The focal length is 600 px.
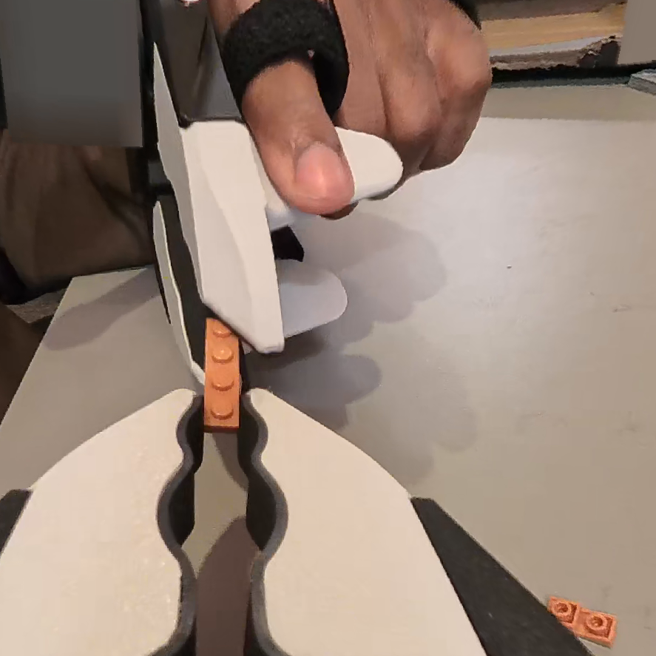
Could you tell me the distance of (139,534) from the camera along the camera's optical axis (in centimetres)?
8.0

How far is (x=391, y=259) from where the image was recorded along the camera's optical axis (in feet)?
1.051

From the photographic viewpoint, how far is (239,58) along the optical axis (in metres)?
0.168

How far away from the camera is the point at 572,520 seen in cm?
19.6

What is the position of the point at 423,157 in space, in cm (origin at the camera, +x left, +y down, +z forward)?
(-2.8, -5.3, 21.8)

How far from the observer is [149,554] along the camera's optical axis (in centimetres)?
7.6

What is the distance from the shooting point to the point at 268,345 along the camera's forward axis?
0.450 feet

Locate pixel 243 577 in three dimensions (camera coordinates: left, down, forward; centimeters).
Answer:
(2.9, 8.5, 19.0)

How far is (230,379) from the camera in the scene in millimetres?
133

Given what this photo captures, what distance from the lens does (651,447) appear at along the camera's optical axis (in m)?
0.215

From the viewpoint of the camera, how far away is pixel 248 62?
0.167m
